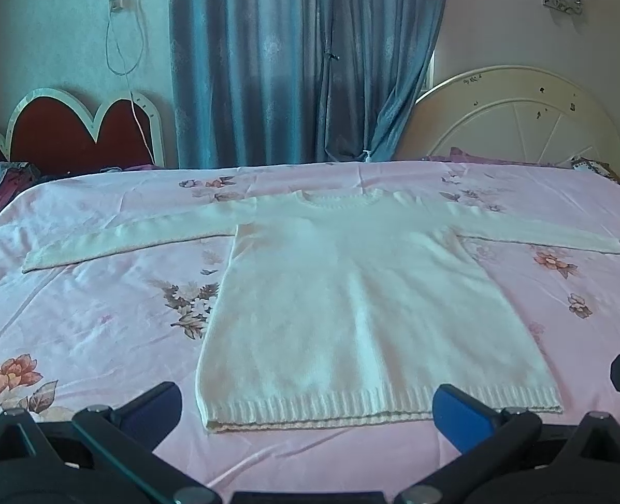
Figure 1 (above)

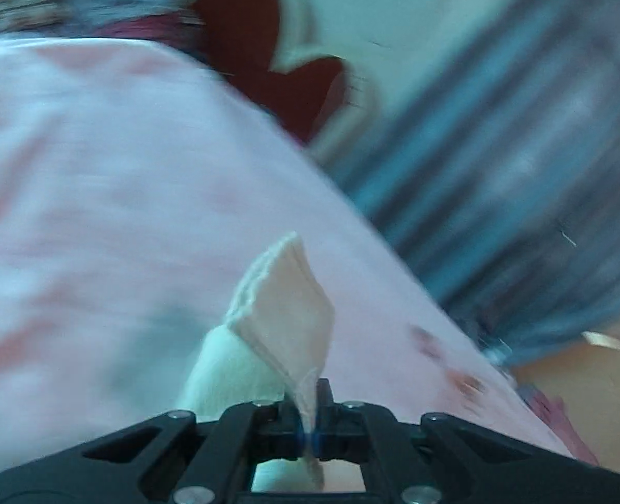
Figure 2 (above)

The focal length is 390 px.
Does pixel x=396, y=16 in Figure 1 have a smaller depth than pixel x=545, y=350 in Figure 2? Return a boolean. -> false
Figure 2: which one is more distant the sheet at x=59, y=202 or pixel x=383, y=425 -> the sheet at x=59, y=202
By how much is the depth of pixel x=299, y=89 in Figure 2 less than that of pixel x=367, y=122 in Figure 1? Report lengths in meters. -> 0.420 meters
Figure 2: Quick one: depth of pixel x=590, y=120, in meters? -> 1.139 meters
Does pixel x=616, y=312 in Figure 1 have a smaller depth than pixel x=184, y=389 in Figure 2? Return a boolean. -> false
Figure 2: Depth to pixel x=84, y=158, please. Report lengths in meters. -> 0.225 meters
